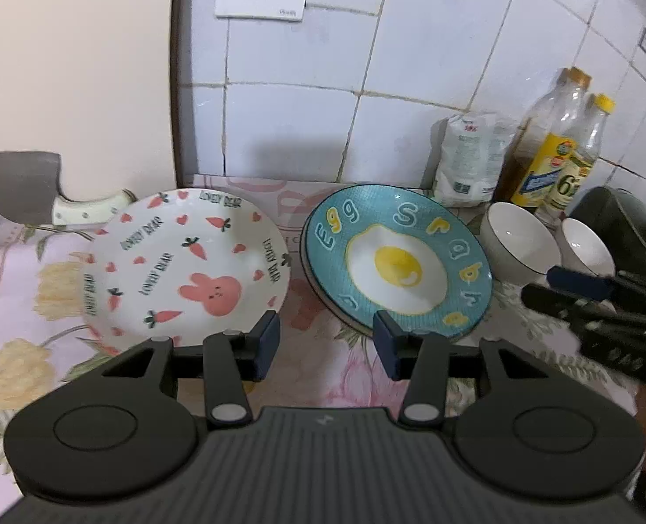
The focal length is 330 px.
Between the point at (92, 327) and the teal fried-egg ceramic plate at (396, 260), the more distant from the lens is the teal fried-egg ceramic plate at (396, 260).
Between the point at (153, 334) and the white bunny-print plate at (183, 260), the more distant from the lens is the white bunny-print plate at (183, 260).
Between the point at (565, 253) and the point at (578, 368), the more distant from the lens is the point at (565, 253).
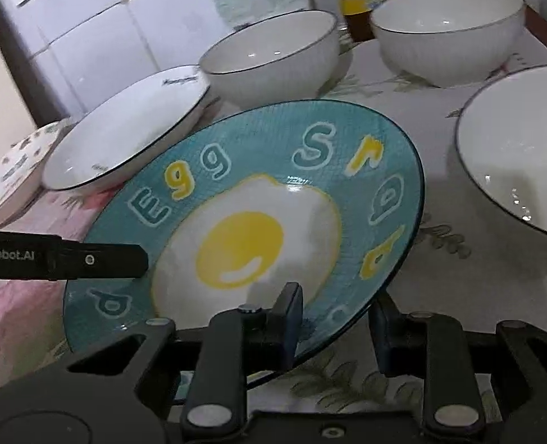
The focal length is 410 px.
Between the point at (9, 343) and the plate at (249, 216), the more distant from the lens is the point at (9, 343).
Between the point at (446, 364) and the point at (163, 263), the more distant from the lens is the point at (163, 263).
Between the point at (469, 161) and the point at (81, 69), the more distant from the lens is the point at (81, 69).
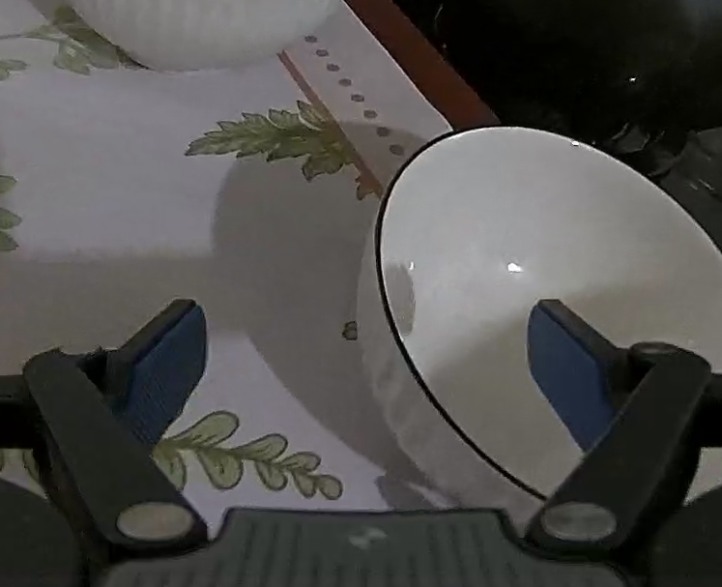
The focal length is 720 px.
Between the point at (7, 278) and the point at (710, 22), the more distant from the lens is the point at (710, 22).
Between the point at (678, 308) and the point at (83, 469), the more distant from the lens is the point at (678, 308).
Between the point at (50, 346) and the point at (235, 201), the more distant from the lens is the point at (235, 201).
